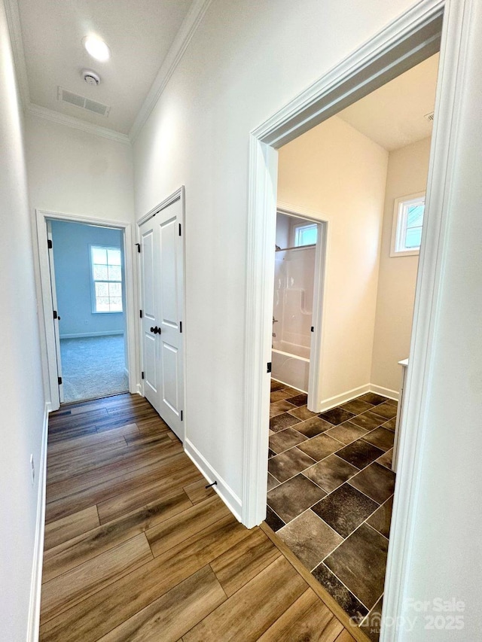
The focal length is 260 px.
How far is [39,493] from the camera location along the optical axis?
1582mm

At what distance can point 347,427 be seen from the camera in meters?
2.67

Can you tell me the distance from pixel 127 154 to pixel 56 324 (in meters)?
2.20

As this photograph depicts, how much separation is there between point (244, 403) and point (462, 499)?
3.21 feet

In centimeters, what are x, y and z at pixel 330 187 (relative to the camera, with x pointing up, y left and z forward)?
(140, -94, 270)

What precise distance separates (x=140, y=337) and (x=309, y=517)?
8.69ft

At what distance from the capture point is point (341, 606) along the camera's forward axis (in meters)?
1.17

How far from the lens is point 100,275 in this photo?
7137 millimetres

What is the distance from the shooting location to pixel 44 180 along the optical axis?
272 centimetres

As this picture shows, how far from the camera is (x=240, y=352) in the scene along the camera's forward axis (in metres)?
1.54

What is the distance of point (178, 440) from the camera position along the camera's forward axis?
2408 mm

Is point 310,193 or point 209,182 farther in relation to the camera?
point 310,193

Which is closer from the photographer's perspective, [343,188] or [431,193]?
[431,193]

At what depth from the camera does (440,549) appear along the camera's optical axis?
78 cm

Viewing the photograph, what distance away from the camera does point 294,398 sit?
339cm

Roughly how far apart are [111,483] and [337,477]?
1.68 m

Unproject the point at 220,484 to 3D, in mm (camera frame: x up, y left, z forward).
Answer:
(-1126, 143, 1785)

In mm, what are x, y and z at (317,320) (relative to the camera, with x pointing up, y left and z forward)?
(8, -849, 2877)

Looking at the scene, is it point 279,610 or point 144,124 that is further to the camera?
point 144,124

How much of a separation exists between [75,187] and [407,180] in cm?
384

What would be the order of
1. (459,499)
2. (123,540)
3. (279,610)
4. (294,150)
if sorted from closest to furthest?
(459,499)
(279,610)
(123,540)
(294,150)

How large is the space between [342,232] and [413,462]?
2.59 meters

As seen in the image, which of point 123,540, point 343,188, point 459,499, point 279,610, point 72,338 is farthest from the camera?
point 72,338
